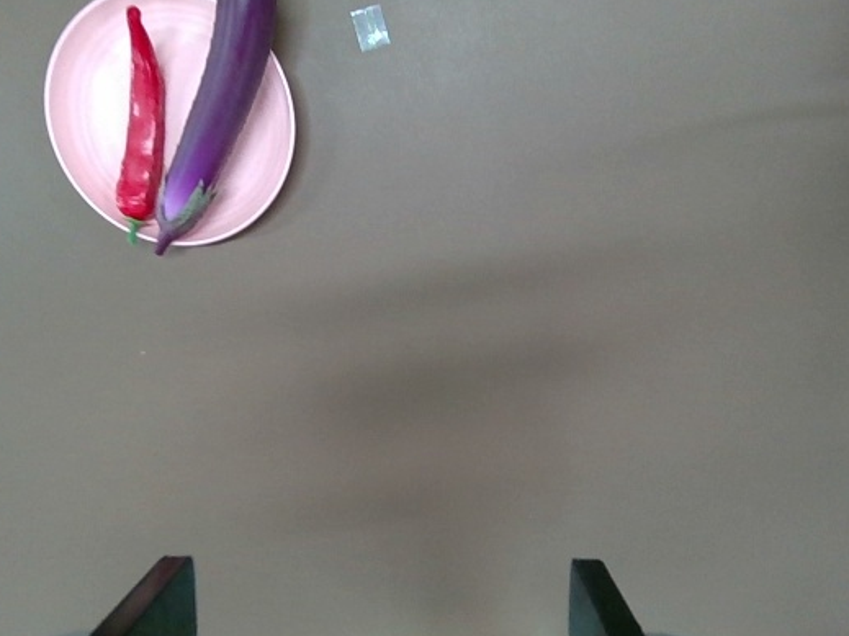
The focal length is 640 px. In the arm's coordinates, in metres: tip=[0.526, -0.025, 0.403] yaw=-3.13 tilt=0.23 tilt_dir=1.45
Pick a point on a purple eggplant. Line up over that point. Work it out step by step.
Purple eggplant: at (244, 23)
Spot straight below the gripper: (427, 255)
Offset right in the picture ≈ -0.125 m
Offset up in the picture ≈ 0.180 m
Picture right, in the arm's axes = (cos(yaw), sin(yaw)) = (cos(-3.13), sin(-3.13)) = (-1.000, -0.012)
Picture up, in the arm's axes = (-sin(yaw), cos(yaw)) = (0.012, -1.000)
Move = offset right × picture right + offset up × picture up = -0.125 × (-1.000, -0.012) + 0.180 × (0.012, -1.000) = (0.127, -0.178) m
Goal = tip + move = (0.526, -0.025) + (0.127, -0.178) = (0.653, -0.203) m
Length of the move = √(0.127² + (-0.178)²) = 0.219 m
Already lined up (within 0.02 m)? 0.219 ≥ 0.02, so no
